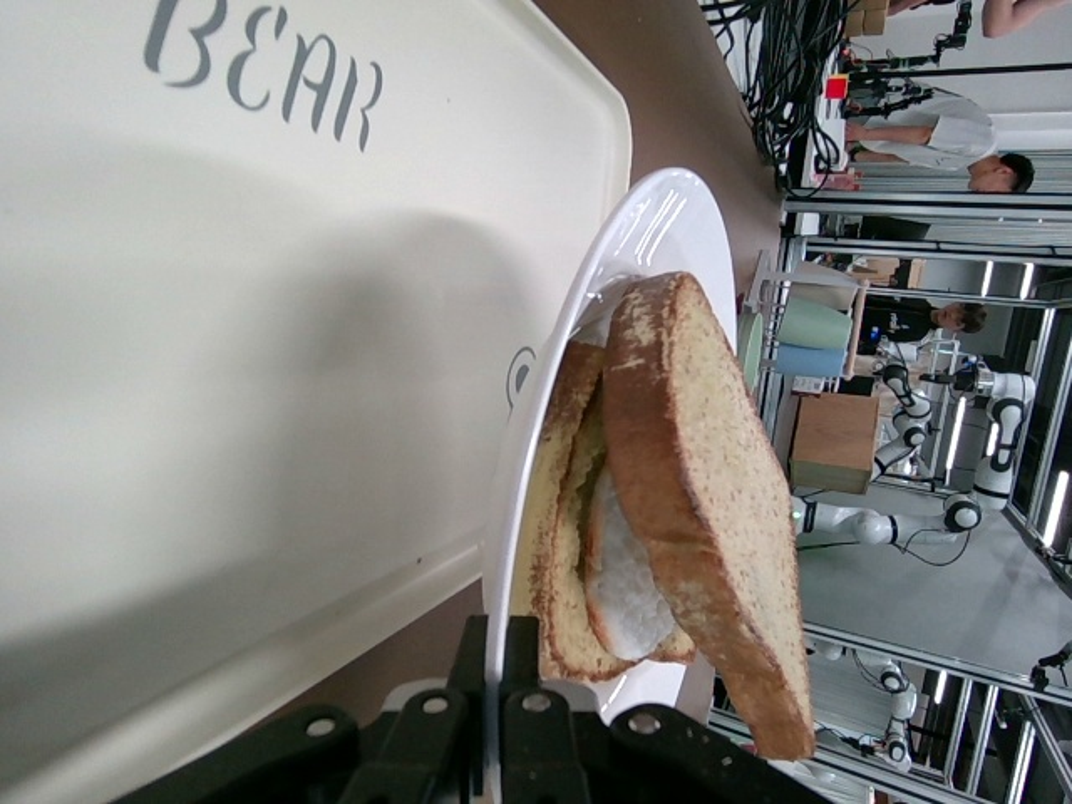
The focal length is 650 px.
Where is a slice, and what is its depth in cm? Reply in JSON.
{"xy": [700, 486], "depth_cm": 16.1}
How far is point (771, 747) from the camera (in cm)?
20.3
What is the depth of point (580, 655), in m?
0.18
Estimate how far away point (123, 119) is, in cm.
14.7
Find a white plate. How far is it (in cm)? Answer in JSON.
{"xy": [667, 226], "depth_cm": 22.0}
